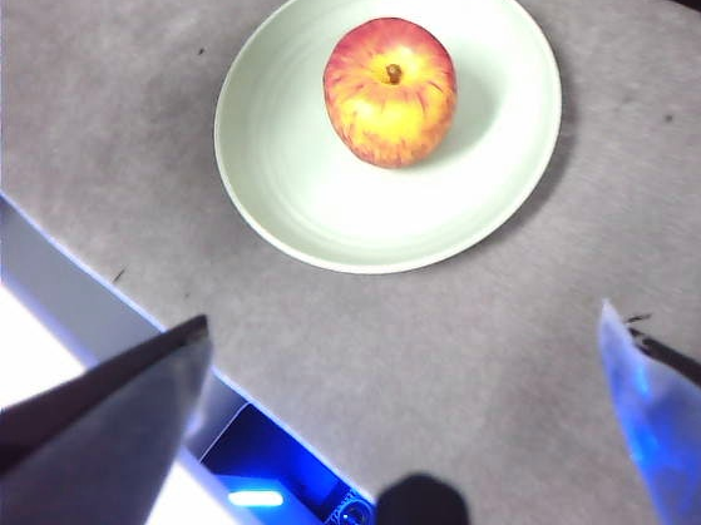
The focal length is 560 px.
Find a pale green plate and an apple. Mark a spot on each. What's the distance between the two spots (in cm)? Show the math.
Pale green plate: pixel (346, 214), depth: about 32.1 cm
Apple: pixel (389, 74), depth: about 27.9 cm
Gap across the image: about 7.4 cm
Depth gap = 32.1 - 27.9 = 4.2 cm
Total distance = sqrt(gap across the image^2 + depth gap^2) = sqrt(7.4^2 + 4.2^2) = 8.5 cm
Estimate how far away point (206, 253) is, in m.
0.331
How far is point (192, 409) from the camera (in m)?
0.091
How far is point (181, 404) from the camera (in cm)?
8.9
